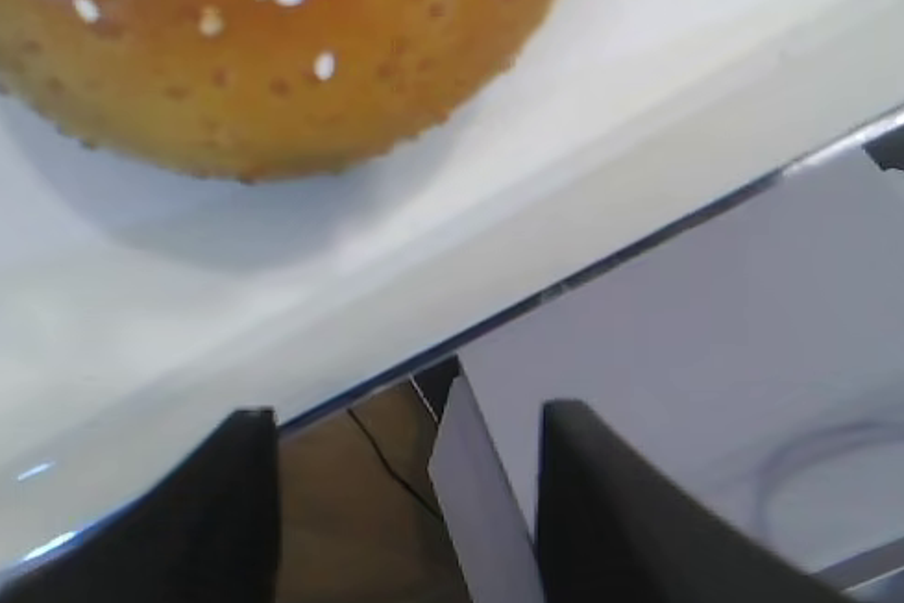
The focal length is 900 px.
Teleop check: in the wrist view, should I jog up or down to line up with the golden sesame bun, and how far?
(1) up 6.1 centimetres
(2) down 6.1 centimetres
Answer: 1
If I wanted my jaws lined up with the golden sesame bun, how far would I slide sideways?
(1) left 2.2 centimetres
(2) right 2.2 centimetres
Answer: 1
